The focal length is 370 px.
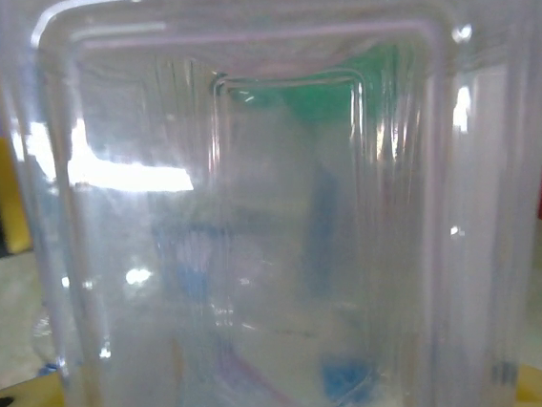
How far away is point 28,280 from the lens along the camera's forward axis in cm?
42.0

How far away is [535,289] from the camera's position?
199 mm

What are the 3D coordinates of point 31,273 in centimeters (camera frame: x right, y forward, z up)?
(-27.2, 42.2, -7.9)

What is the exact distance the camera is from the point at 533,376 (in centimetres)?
6.4

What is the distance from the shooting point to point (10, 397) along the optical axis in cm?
6.5

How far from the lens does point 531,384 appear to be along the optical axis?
2.46 inches

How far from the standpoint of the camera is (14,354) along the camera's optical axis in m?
0.38

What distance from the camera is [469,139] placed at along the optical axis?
0.16 meters

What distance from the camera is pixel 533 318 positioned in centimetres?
19.4

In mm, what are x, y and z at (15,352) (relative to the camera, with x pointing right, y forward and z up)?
(-262, 382, -152)

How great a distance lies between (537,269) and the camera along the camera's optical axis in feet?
0.66

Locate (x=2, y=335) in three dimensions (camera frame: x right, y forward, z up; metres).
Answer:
(-0.290, 0.403, -0.143)
